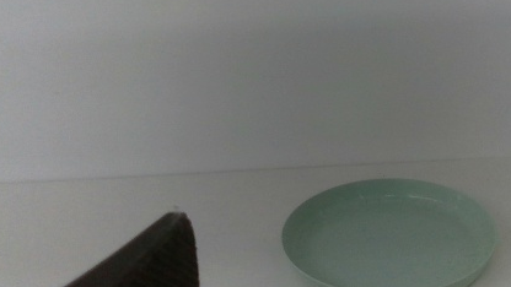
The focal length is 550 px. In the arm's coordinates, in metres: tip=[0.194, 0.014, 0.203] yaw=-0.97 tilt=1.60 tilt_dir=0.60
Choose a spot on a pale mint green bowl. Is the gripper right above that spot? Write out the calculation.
Pale mint green bowl: pixel (391, 237)
Going straight down, the gripper lands: below the image
Offset right in the image ≈ 0.033 m
Offset up in the image ≈ 0.334 m
Image right, in the arm's axes = (cos(yaw), sin(yaw)) = (cos(-0.97), sin(-0.97)) = (0.565, -0.825)
Image up, in the arm's axes = (-sin(yaw), cos(yaw)) = (0.825, 0.565)
Move = offset right · image right + offset up · image up = 0.033 · (0.565, -0.825) + 0.334 · (0.825, 0.565) = (0.294, 0.161) m
Goal = tip + move = (0.194, 0.014) + (0.294, 0.161) = (0.488, 0.175) m
Length of the move = √(0.294² + 0.161²) = 0.335 m
Lined up (within 0.02 m)? 0.335 ≥ 0.02, so no
